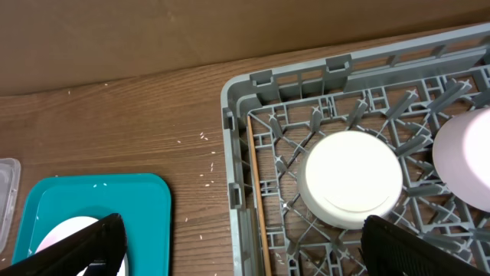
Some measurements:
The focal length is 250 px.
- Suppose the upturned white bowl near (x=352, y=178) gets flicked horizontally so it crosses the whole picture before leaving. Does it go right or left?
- Left
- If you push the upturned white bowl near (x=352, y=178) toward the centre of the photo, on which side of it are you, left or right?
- Right
